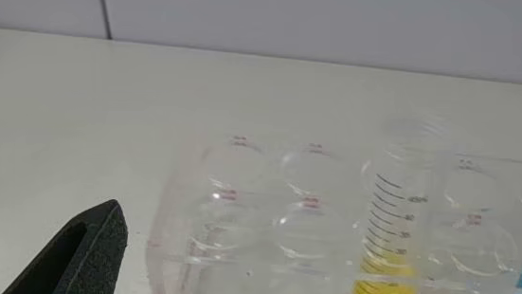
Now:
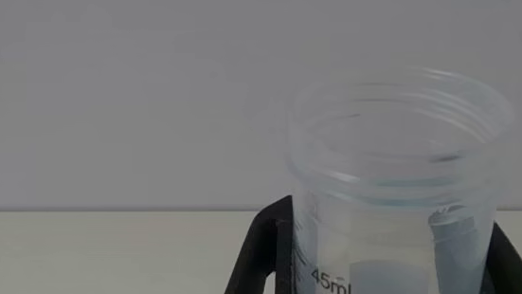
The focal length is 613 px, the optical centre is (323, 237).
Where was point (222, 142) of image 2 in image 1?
[366, 3]
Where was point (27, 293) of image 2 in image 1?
[196, 111]
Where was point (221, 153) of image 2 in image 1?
[363, 13]
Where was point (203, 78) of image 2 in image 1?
out of view
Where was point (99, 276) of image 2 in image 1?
[253, 105]
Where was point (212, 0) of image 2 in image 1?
out of view
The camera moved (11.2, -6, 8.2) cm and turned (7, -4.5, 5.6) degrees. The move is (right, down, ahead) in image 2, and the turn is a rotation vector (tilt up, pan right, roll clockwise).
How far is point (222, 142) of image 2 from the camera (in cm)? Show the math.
Match in image 1: (366, 3)
Lens distortion: small
Corrected for the turn = (366, 3) rotated by (-7, 4.5, -5.6) degrees = (393, 79)
Disparity in x = 393 - 222 = 171 px
Pixels from centre = 393 - 323 = 70 px
Depth = (focal length * move right - pixels from centre * move ahead) / disparity = (613 * 11.2 - 70 * 8.2) / 171 = (6865.6 - 574) / 171 = 6291.6 / 171 = 36.8 cm
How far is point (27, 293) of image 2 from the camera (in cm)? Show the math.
Match in image 1: (196, 111)
Lens distortion: small
Corrected for the turn = (196, 111) rotated by (-7, 4.5, -5.6) degrees = (239, 199)
Disparity in x = 239 - 27 = 212 px
Pixels from centre = 239 - 323 = -84 px
Depth = (focal length * move right - pixels from centre * move ahead) / disparity = (613 * 11.2 - (-84) * 8.2) / 212 = (6865.6 - (-688.8)) / 212 = 7554.4 / 212 = 35.6 cm
